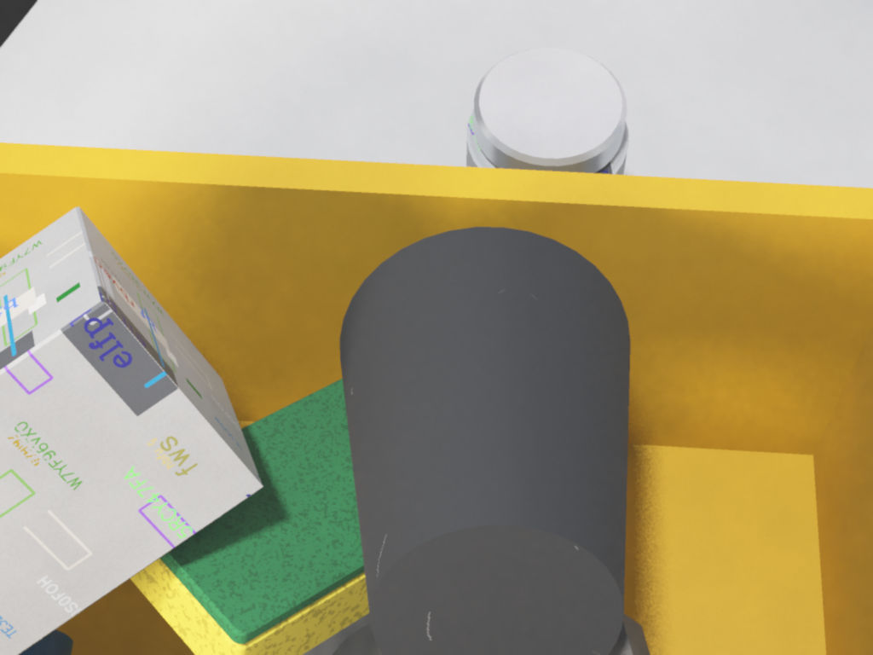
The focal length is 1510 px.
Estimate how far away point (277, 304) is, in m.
0.554
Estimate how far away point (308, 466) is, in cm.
48.5
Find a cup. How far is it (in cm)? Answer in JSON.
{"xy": [489, 446], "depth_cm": 38.0}
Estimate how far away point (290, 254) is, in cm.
52.5
